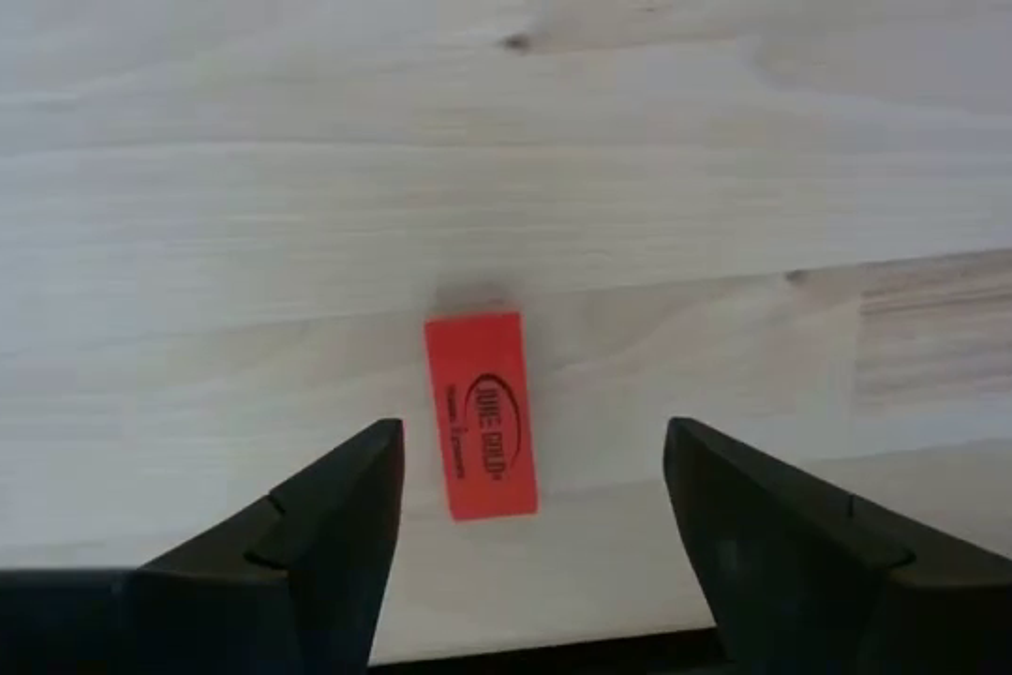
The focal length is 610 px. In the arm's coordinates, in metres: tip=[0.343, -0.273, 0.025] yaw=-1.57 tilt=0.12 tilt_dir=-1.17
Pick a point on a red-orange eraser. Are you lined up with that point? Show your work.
Red-orange eraser: pixel (480, 413)
Going straight down, the gripper lands at: (506, 399)
Gap right in the image ≈ -0.006 m
Gap up in the image ≈ -0.003 m
Image right, in the arm's axes = (cos(yaw), sin(yaw)) = (cos(-1.57), sin(-1.57)) = (0.001, -1.000)
Image up, in the arm's axes = (-sin(yaw), cos(yaw)) = (1.000, 0.001)
Move = gap right × image right + gap up × image up = -0.006 × (0.001, -1.000) + (-0.003) × (1.000, 0.001) = (-0.003, 0.006) m
Target = tip + move = (0.343, -0.273) + (-0.003, 0.006) = (0.340, -0.267) m
Distance to move = √((-0.003)² + 0.006²) = 0.007 m
Lined up (within 0.02 m)? 0.007 < 0.02, so yes
